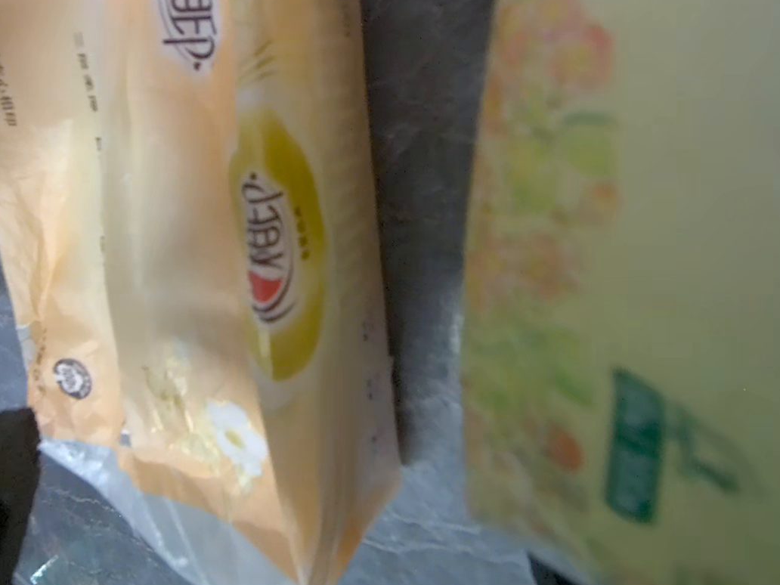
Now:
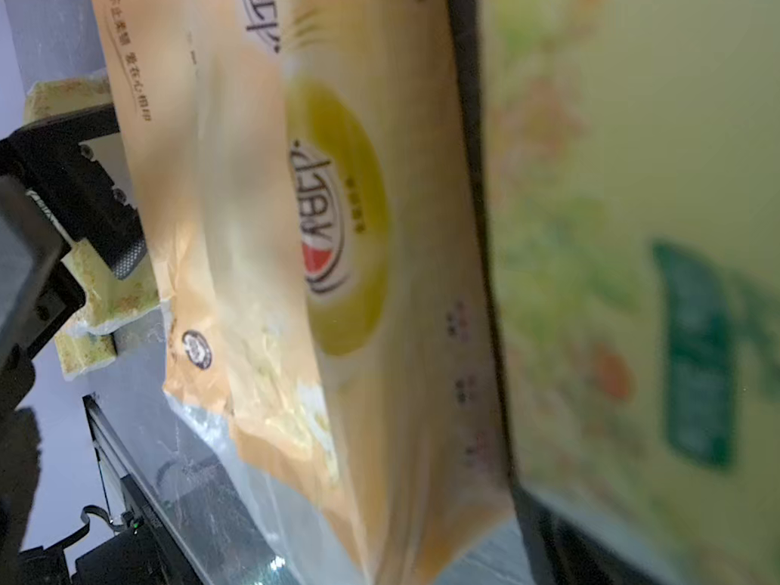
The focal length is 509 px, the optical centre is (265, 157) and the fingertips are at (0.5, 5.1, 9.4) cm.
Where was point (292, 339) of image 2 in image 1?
[204, 362]
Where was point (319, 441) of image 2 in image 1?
[228, 457]
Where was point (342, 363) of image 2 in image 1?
[286, 386]
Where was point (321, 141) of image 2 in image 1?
[274, 173]
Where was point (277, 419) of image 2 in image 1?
[181, 442]
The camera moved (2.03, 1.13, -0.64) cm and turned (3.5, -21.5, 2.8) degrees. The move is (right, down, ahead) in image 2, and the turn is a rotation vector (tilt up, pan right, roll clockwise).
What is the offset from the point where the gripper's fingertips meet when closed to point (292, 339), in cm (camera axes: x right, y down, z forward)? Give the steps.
Same point in image 1: (204, 362)
Lens distortion: small
Without the rotation = (204, 362) rotated by (-3.5, 21.5, -2.8) degrees = (411, 404)
Shift in x = 411 − 292 = 119 px
Pixels from centre = 411 − 265 = 146 px
Depth = (focal length × move right − pixels from centre × move ahead) / shift = (509 × 2.03 − 146 × (-0.64)) / 119 = (1033.27 − (-93.44)) / 119 = 1126.71 / 119 = 9.5 cm
Right of the camera ≈ 0.5 cm
Down from the camera ≈ 3.1 cm
Offset = (right, down, depth) − fingertips = (0.5, 3.1, 9.5) − (0.5, 5.1, 9.4) = (0.0, -2.0, 0.1) cm
Between the fingers? maybe
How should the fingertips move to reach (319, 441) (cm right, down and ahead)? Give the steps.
Same point in image 1: (228, 457)
Lens distortion: small
Without the rotation = (228, 457) rotated by (-3.5, 21.5, -2.8) degrees = (444, 515)
Shift in x = 444 − 319 = 125 px
Pixels from centre = 444 − 265 = 179 px
Depth = (focal length × move right − pixels from centre × move ahead) / shift = (509 × 2.03 − 179 × (-0.64)) / 125 = (1033.27 − (-114.56)) / 125 = 1147.83 / 125 = 9.2 cm
Right of the camera ≈ 1.0 cm
Down from the camera ≈ 4.8 cm
Offset = (right, down, depth) − fingertips = (1.0, 4.8, 9.2) − (0.5, 5.1, 9.4) = (0.5, -0.3, -0.2) cm
Between the fingers? yes
